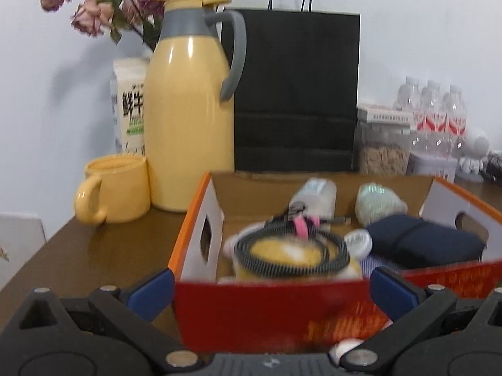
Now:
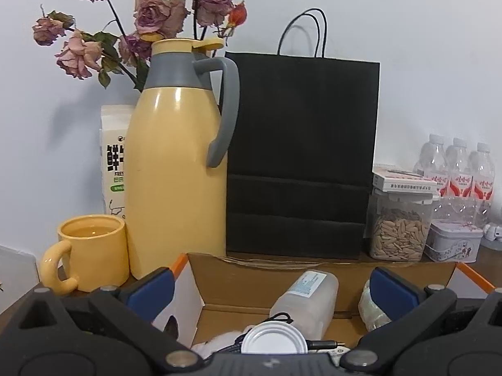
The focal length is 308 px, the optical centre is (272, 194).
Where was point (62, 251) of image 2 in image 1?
[93, 185]
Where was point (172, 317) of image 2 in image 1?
[206, 220]
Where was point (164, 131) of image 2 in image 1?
[183, 73]
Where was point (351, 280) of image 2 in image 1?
[347, 188]
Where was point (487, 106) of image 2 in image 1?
[459, 53]
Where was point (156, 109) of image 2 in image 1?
[171, 56]
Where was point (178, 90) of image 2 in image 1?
[191, 40]
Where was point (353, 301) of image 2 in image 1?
[349, 207]
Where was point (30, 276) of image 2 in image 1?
[36, 240]
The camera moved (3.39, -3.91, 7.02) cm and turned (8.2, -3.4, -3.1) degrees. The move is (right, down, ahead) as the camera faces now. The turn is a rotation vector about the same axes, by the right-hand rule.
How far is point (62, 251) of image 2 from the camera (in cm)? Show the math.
In image 1: (93, 185)
Lens distortion: too large to triangulate
Estimated depth ~ 29.0 cm
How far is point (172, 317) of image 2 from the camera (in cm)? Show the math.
In image 1: (206, 220)
Lens distortion: too large to triangulate
Estimated depth ~ 24.0 cm
